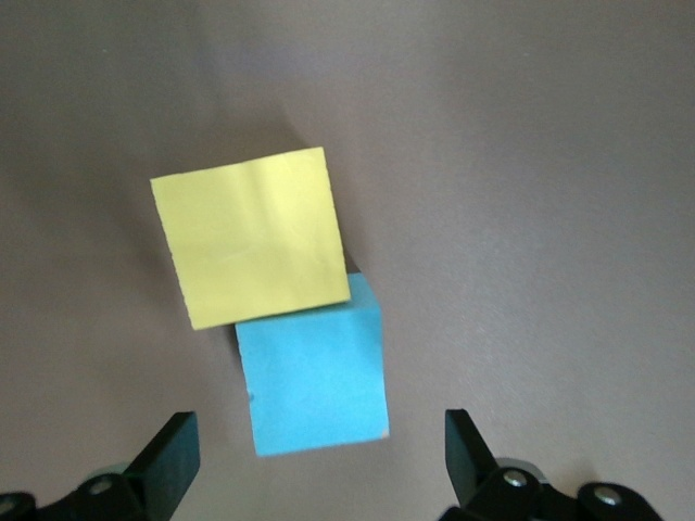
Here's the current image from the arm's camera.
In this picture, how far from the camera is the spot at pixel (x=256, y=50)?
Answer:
Roughly 202 millimetres
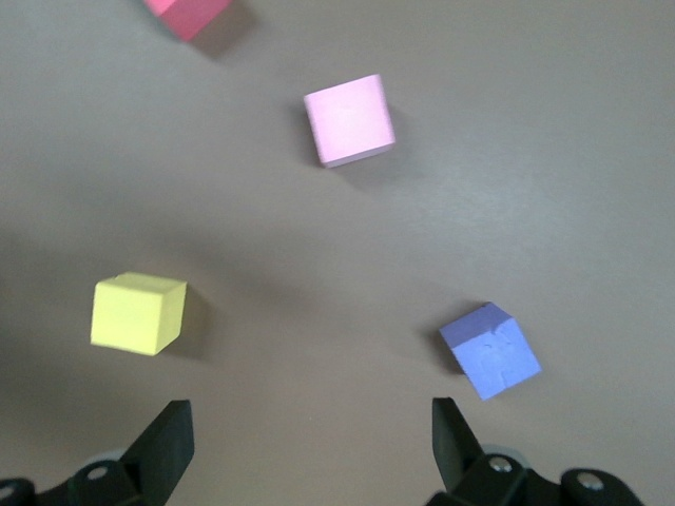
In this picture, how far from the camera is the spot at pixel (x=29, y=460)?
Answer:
Roughly 458 millimetres
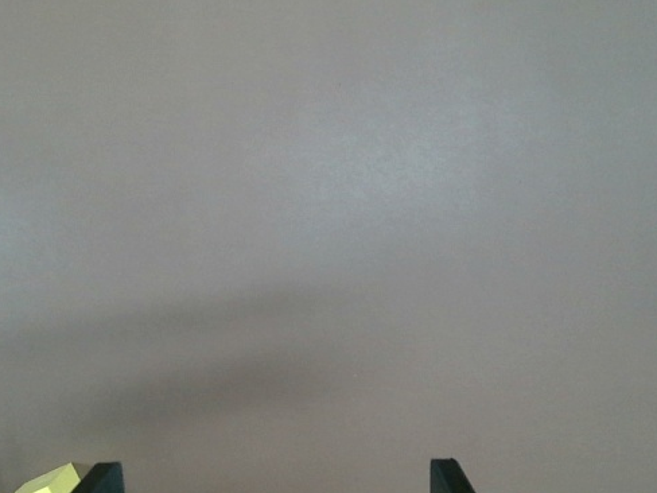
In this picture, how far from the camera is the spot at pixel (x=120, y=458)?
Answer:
Roughly 606 millimetres
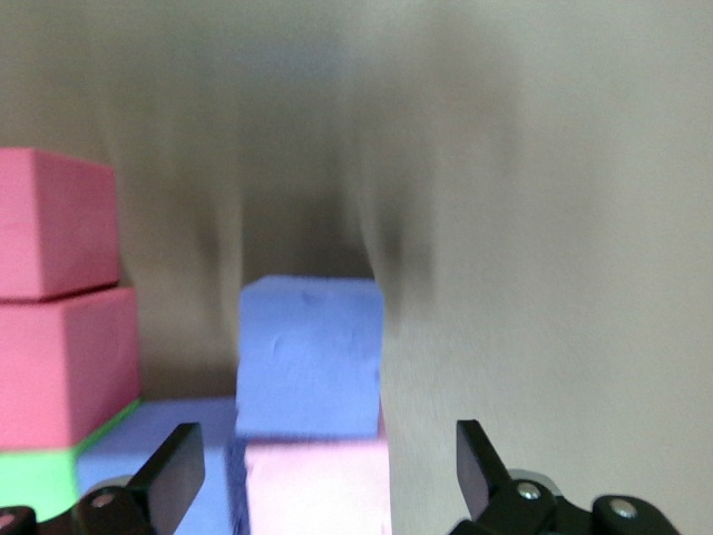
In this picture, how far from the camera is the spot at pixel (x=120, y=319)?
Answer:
Roughly 215 millimetres
